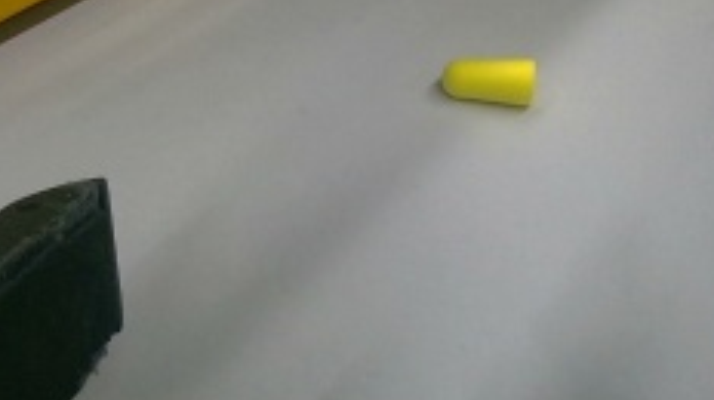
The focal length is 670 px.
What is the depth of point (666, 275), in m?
0.156
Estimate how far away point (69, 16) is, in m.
0.209
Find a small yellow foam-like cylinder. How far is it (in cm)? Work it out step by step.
Pixel: (481, 78)
Edges: (444, 83), (533, 83)
Size in pixels = 533 - 444 = 89 px
True size ~ 2.4 cm
Distance = focal length * true size / size in pixels = 670 * 2.4 / 89 = 18.1 cm
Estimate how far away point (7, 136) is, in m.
0.179
